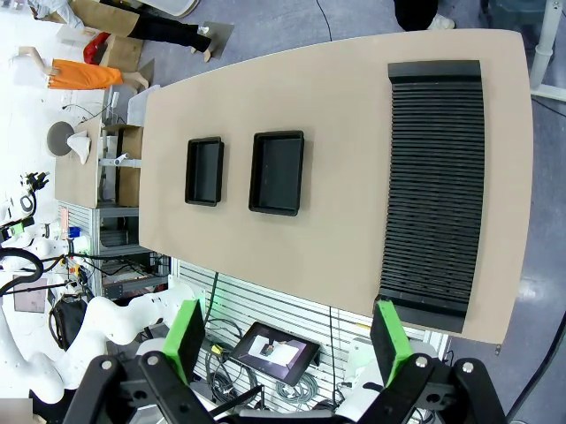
Q1. Depth-wise, how much farther is the surface at <127, 52> than the surface at <430, 180>, in millimetres?
A1. 2107 mm

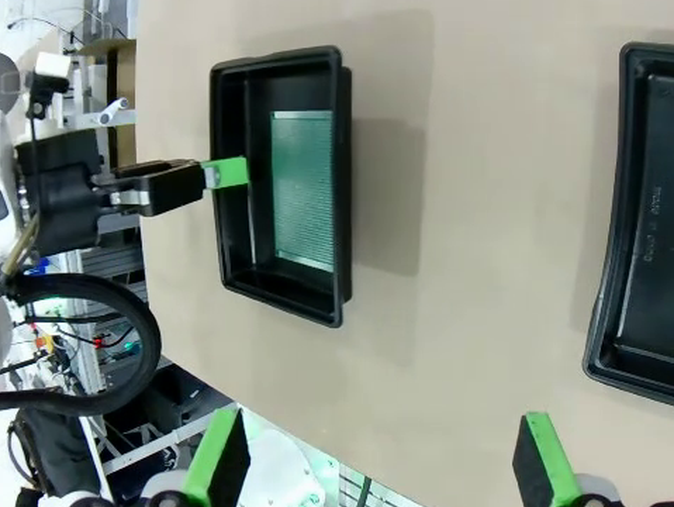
Q2. Depth-wise, how much farther is the surface at <110, 154> than the surface at <370, 75>, in millimetres?
A2. 1442 mm

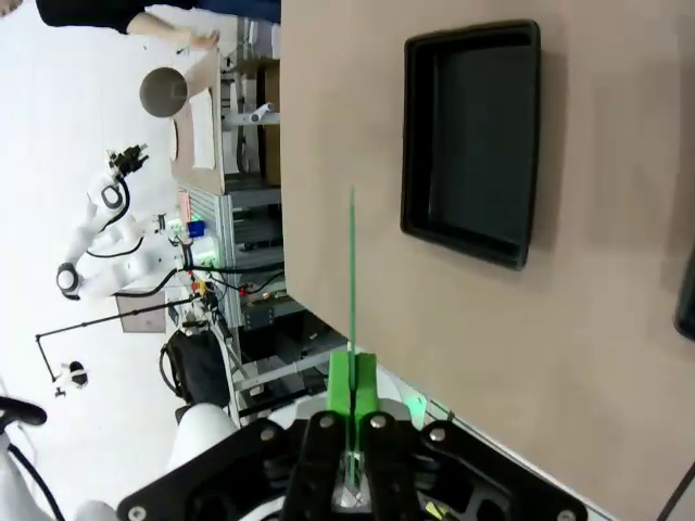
Q3. Depth-wise, how much farther is the surface at <52, 118> than the surface at <85, 225>, in millimetres?
A3. 760 mm

